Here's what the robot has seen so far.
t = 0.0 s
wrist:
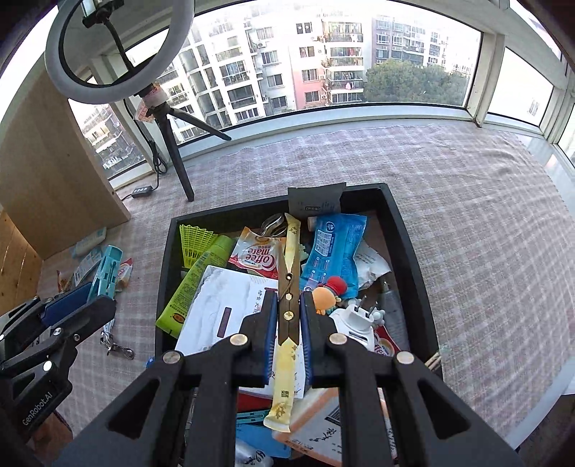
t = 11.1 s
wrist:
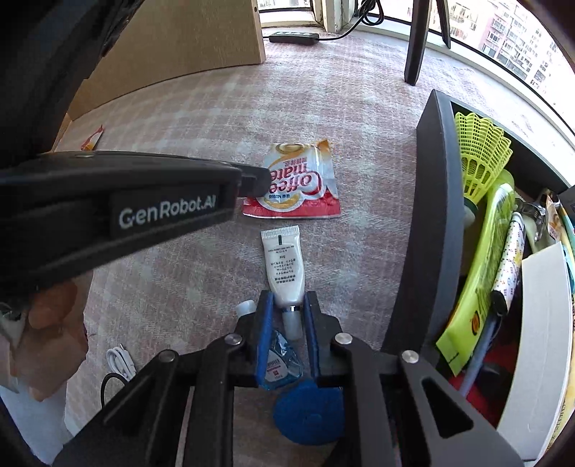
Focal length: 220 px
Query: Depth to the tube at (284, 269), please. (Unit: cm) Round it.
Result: ~13 cm.
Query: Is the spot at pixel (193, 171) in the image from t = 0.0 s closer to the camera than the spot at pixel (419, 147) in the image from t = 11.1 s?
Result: Nope.
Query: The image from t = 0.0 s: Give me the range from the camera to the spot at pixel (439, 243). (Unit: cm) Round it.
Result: ~27 cm.
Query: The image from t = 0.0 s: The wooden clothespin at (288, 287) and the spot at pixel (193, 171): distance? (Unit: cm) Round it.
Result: ~40 cm.
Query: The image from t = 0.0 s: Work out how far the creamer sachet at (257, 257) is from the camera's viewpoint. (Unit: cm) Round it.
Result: ~27 cm.
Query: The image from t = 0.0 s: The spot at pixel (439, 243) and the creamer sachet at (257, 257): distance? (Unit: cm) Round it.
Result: ~26 cm.
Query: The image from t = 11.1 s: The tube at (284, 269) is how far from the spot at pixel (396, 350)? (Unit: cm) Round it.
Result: ~8 cm.
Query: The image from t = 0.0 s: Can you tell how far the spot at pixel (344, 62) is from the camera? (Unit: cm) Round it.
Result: ~34 cm.
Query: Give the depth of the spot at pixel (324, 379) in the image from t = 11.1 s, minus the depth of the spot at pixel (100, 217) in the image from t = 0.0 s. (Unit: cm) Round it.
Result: -30 cm.
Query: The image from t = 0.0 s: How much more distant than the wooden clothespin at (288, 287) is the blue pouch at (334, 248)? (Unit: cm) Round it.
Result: ~14 cm.
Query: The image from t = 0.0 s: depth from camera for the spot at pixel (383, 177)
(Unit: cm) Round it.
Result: ~34 cm.
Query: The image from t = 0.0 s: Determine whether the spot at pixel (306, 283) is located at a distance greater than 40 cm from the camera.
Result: Nope.
